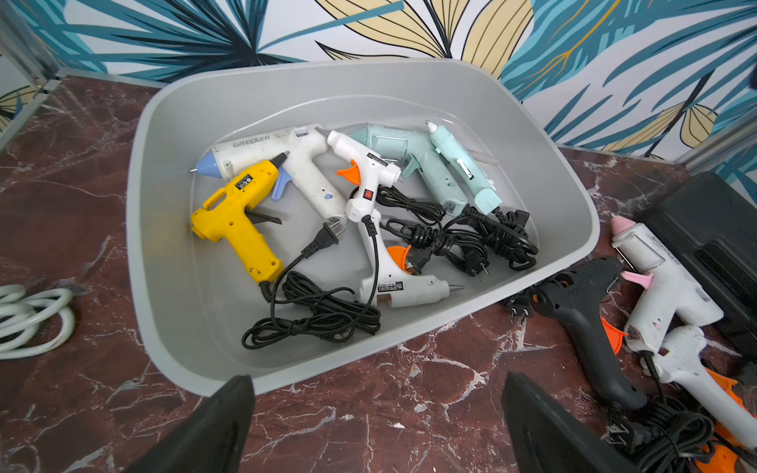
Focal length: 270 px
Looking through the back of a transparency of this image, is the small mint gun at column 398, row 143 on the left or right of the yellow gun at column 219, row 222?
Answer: Left.
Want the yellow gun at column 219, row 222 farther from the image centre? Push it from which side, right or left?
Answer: Right.
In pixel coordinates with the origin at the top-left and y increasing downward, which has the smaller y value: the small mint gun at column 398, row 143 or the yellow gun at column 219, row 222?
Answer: The small mint gun.
